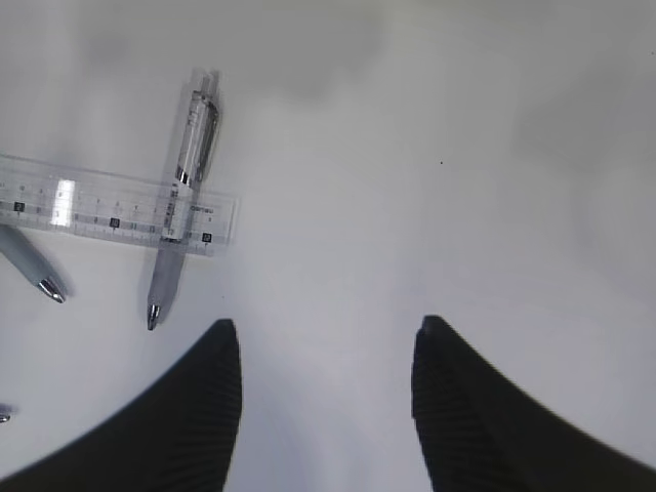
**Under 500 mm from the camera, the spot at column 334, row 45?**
Yep

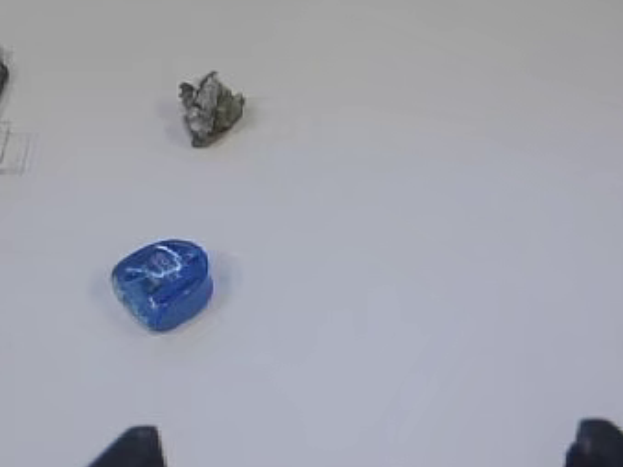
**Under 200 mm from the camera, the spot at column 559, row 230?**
Nope

